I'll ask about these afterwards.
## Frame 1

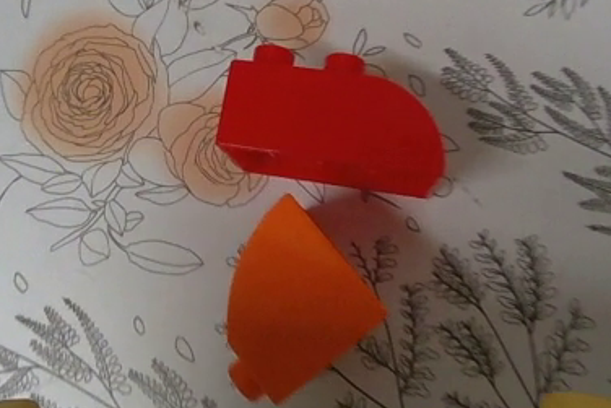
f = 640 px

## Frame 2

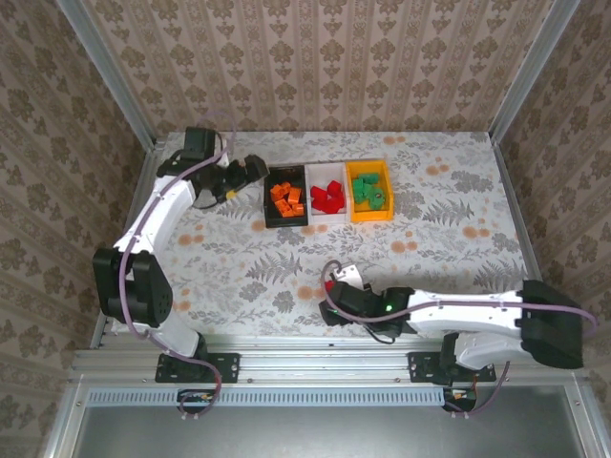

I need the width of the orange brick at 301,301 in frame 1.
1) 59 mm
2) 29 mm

2

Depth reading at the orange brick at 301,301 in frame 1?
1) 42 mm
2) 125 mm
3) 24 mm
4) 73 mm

2

